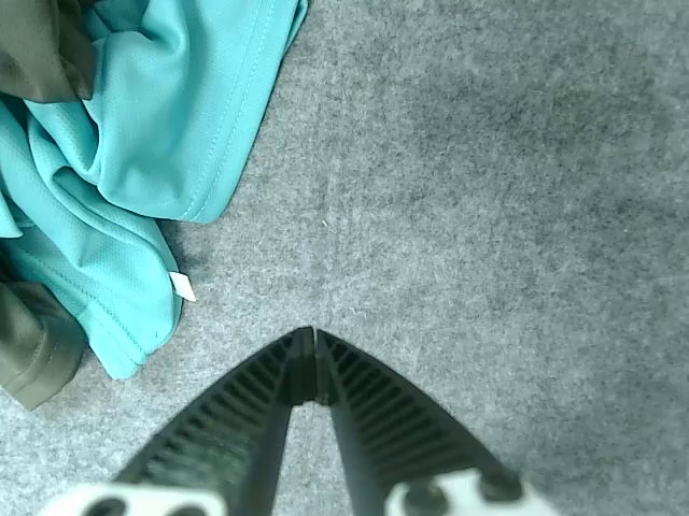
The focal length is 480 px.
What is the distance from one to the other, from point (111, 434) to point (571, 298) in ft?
0.796

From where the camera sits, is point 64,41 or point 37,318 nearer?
point 64,41

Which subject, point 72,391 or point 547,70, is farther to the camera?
point 72,391

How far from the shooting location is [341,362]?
11.8 cm

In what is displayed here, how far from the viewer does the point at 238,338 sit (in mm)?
240

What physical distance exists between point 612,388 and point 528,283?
68mm

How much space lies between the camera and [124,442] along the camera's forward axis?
25.9cm

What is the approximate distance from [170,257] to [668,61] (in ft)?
0.755

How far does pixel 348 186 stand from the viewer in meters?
0.221

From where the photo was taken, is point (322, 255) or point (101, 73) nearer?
point (101, 73)

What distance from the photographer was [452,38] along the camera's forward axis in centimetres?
20.5

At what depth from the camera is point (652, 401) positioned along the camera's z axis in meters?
0.236

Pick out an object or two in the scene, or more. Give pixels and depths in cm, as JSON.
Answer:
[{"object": "crumpled teal shirt", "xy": [163, 119], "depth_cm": 19.6}, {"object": "dark shirt", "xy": [32, 48], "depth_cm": 15.6}, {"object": "small white tag", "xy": [184, 286], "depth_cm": 22.5}, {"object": "bare grey table", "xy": [495, 215], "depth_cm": 22.0}]

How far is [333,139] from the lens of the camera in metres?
0.216

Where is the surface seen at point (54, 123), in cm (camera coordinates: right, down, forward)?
(-10.6, -5.0, 18.0)

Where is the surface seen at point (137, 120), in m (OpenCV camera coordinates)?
(-0.079, -0.053, 0.188)

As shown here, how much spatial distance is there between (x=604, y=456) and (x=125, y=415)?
0.802ft

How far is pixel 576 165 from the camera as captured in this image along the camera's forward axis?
0.214 metres
